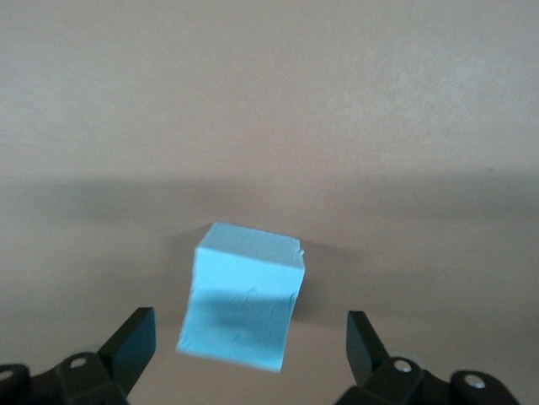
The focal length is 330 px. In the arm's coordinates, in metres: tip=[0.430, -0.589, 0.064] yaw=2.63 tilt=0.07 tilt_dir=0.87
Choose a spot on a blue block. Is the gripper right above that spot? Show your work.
Blue block: at (245, 308)
Going straight down, the gripper lands at: (252, 320)
Error right in the image ≈ -0.004 m
Error up in the image ≈ 0.007 m
Image right, in the arm's axes = (cos(yaw), sin(yaw)) = (cos(2.63), sin(2.63)) = (-0.872, 0.490)
Image up, in the arm's axes = (-sin(yaw), cos(yaw)) = (-0.490, -0.872)
Move = error right × image right + error up × image up = -0.004 × (-0.872, 0.490) + 0.007 × (-0.490, -0.872) = (0.000, -0.008) m
Target = tip + move = (0.430, -0.589) + (0.000, -0.008) = (0.430, -0.597) m
Length of the move = √(0.000² + (-0.008)²) = 0.008 m
Lined up (within 0.02 m)? 0.008 < 0.02, so yes
